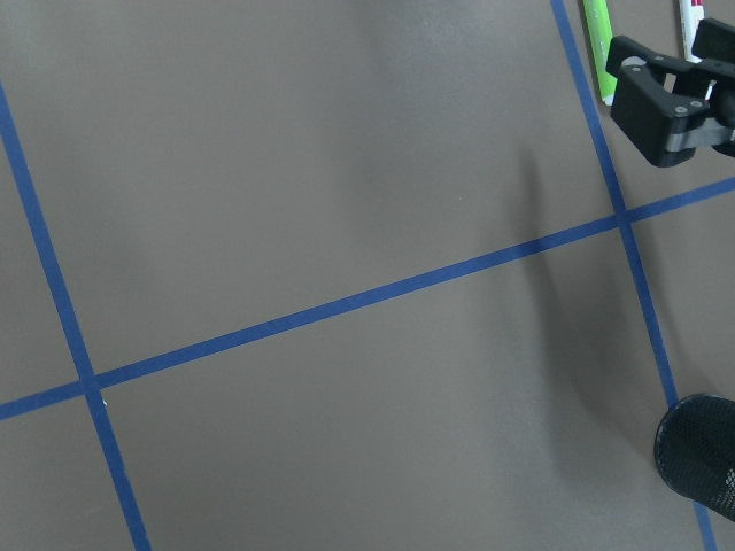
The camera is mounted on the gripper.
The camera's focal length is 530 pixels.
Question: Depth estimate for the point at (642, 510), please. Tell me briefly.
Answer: About 16.1 inches.

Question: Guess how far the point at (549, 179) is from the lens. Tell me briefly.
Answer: Somewhere near 15.7 inches.

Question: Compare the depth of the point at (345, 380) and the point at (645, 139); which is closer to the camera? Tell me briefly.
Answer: The closer one is the point at (645, 139).

